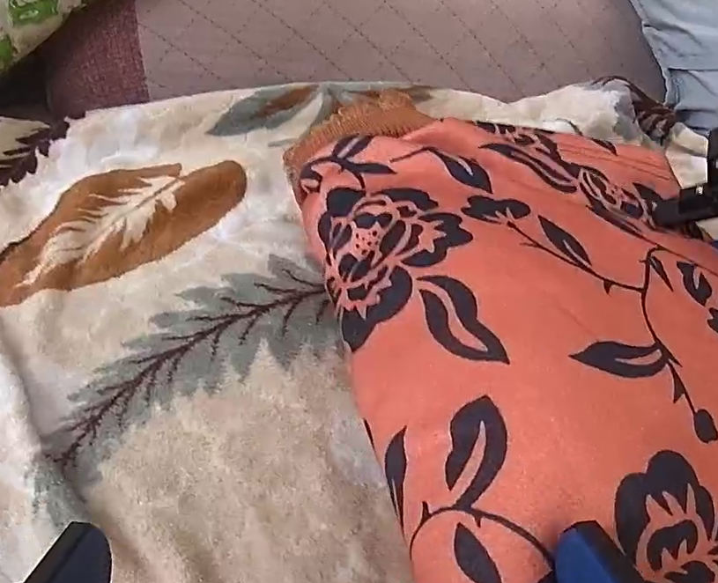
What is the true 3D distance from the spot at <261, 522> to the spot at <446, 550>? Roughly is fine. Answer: ~7 centimetres
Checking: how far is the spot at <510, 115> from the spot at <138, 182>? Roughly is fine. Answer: ~25 centimetres
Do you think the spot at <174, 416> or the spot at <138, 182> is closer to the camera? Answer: The spot at <174, 416>
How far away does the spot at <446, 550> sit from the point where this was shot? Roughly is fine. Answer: ~11 centimetres
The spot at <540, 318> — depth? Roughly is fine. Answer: ~14 centimetres
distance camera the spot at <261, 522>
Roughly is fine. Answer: ~16 centimetres
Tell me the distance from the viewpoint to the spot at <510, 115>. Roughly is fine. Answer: ~37 centimetres
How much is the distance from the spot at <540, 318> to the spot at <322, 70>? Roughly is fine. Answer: ~34 centimetres
